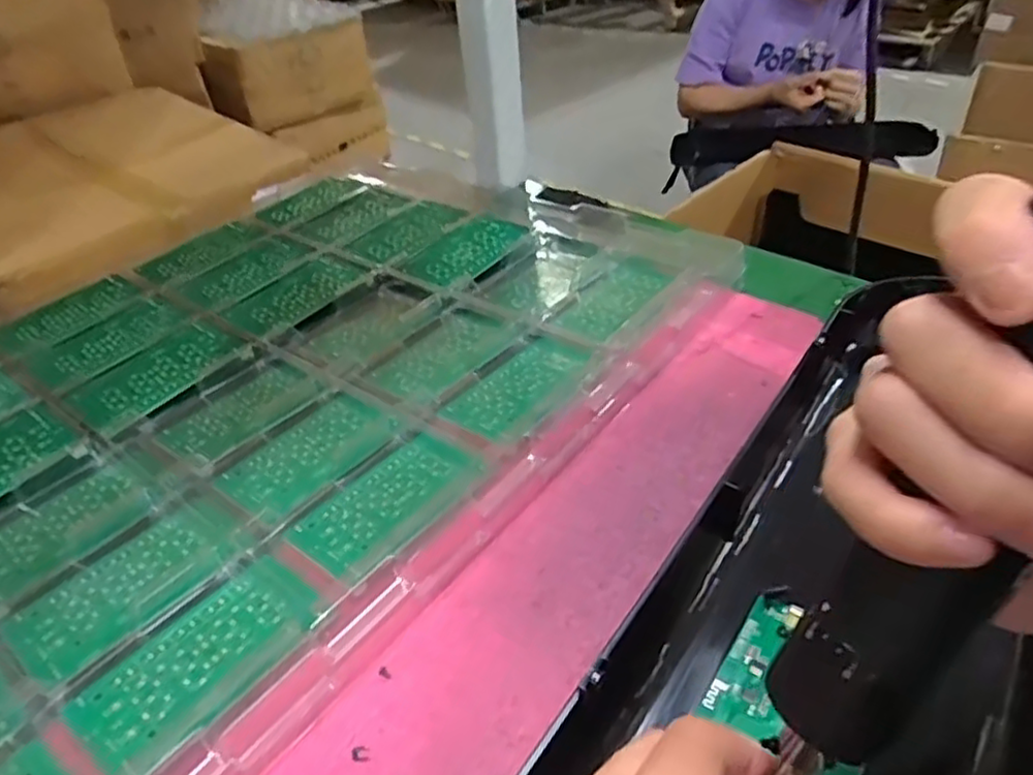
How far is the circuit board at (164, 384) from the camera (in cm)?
48.1
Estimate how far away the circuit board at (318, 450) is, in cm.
41.6
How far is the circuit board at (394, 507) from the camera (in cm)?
37.9
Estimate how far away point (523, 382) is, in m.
0.446
